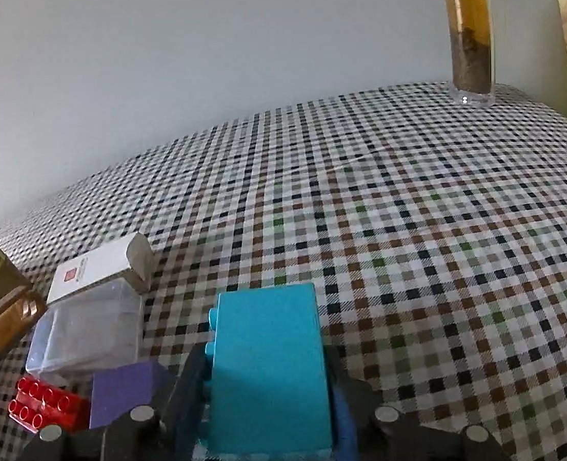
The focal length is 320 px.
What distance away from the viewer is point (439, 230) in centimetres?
17.1

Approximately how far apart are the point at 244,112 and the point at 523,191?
331 mm

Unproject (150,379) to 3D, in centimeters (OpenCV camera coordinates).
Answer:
(-5.7, 6.3, 11.6)

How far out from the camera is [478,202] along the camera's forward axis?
0.18 m

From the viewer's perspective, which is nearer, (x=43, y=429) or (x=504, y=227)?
(x=43, y=429)

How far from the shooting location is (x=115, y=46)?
0.31 metres

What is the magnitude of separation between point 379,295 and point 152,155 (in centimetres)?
34.0

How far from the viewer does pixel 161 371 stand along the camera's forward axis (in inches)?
4.81

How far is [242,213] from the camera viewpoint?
0.22 metres

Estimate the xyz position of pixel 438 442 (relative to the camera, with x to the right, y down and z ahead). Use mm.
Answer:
(43, 54, 62)

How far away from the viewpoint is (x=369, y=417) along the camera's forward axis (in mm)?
70

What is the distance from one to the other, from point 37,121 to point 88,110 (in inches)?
3.86

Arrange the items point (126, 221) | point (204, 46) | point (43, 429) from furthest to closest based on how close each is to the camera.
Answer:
point (204, 46) > point (126, 221) > point (43, 429)

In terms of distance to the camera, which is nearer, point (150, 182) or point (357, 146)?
point (357, 146)

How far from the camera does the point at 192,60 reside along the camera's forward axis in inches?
13.57

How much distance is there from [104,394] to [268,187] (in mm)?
178

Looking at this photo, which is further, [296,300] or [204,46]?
[204,46]

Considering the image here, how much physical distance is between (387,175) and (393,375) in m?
0.15

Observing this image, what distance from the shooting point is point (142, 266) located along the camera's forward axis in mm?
184

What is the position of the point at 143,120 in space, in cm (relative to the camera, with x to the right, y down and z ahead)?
(-18.6, -15.6, 38.2)

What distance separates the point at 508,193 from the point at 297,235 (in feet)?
0.52

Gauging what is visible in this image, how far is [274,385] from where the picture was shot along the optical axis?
8.9cm

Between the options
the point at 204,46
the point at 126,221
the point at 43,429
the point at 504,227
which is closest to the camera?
the point at 43,429
